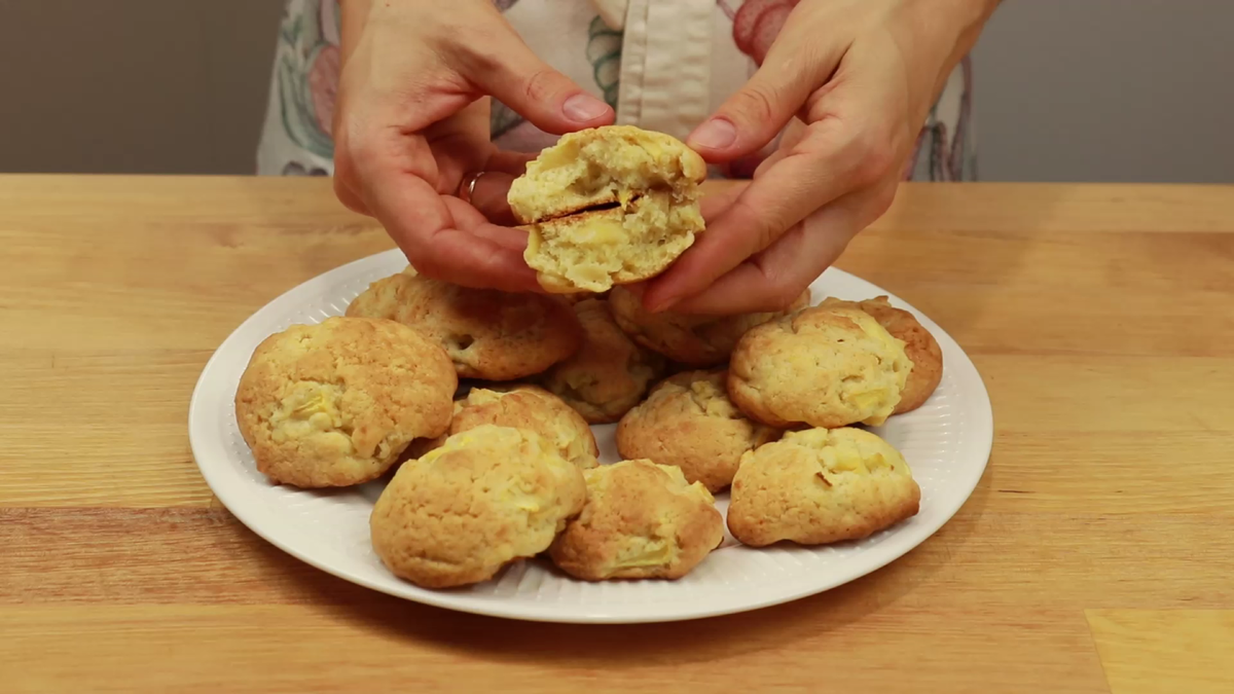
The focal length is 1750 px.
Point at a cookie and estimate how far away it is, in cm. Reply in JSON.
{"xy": [477, 324], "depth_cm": 61.9}
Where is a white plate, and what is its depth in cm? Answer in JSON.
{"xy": [535, 584], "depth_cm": 53.8}
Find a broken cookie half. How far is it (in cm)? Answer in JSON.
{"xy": [607, 208], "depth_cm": 57.3}
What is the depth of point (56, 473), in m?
0.615
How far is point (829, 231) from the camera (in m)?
0.627
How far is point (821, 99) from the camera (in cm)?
61.4
